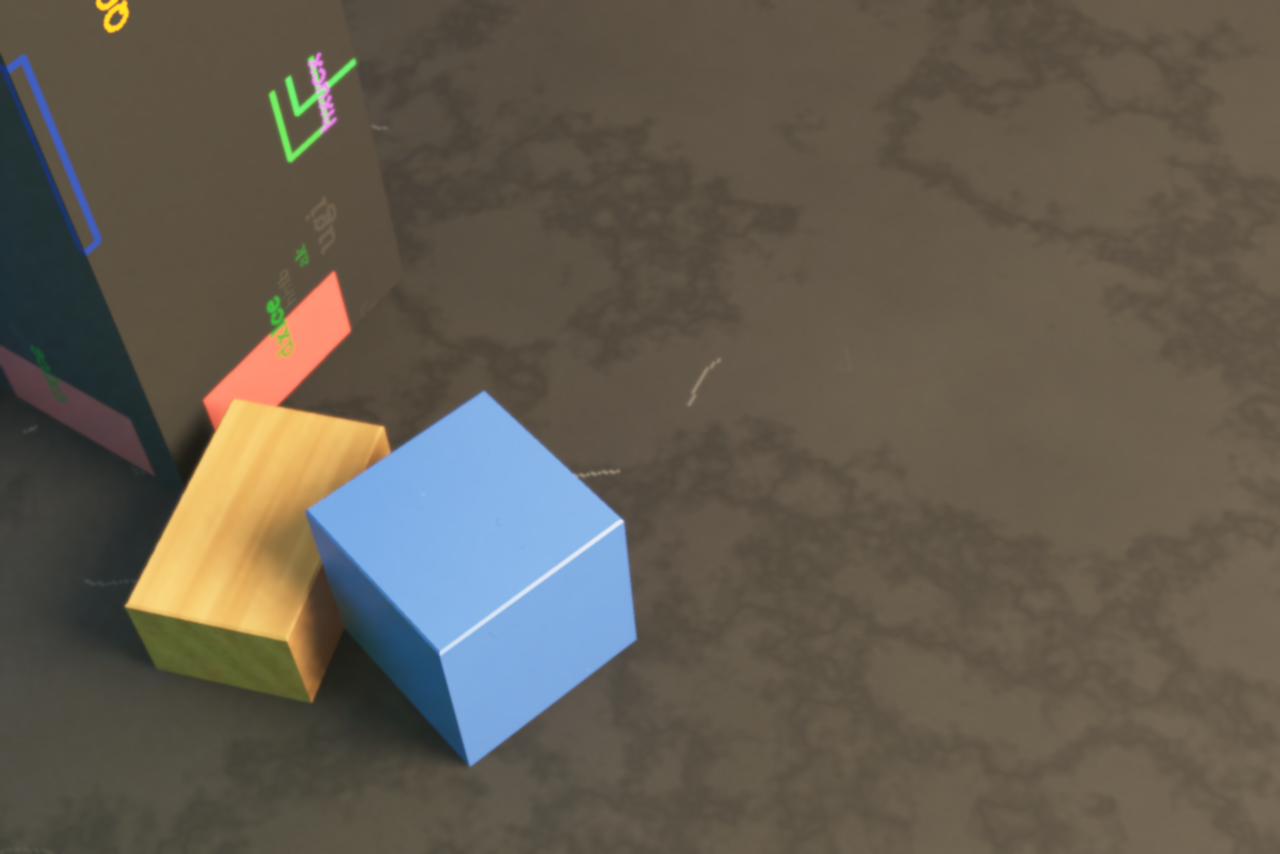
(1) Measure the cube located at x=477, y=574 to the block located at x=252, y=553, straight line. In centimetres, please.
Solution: About 5.3 centimeters
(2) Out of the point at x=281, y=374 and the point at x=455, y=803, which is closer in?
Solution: The point at x=455, y=803
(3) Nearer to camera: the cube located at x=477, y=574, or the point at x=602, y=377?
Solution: The cube located at x=477, y=574
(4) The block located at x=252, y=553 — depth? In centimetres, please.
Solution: About 35.2 centimeters
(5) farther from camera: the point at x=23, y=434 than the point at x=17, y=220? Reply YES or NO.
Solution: YES
